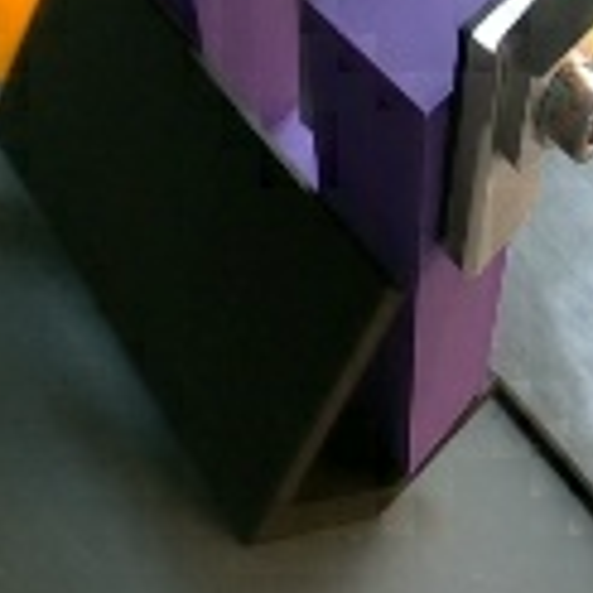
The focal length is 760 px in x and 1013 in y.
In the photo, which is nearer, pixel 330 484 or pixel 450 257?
pixel 450 257

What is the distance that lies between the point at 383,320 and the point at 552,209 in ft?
0.991

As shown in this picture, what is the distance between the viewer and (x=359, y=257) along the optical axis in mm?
141

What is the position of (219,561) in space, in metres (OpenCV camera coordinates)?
(-0.014, 0.037, 0.143)

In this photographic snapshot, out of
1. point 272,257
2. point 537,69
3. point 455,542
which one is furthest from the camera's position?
point 455,542

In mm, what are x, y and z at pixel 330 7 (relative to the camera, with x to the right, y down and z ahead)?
(6, -36, 126)

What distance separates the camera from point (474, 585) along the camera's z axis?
0.205 metres

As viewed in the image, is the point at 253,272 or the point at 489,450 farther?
the point at 489,450

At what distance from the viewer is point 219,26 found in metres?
0.177

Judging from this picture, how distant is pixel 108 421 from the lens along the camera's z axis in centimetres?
15.1

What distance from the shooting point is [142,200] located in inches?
6.87

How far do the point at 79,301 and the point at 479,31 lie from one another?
10.7 cm

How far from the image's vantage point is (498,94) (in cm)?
10.9

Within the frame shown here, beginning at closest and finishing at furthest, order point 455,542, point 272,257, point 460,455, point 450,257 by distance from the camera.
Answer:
1. point 450,257
2. point 272,257
3. point 455,542
4. point 460,455

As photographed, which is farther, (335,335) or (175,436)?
(175,436)

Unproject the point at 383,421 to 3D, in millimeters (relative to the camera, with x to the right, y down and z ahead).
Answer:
(22, 23, 185)

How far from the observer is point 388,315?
141 mm

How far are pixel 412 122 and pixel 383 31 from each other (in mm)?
14

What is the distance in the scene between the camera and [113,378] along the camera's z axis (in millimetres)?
164

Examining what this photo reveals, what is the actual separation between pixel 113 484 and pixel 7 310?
0.125 ft

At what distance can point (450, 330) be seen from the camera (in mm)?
161

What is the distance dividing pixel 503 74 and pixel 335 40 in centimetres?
3.1
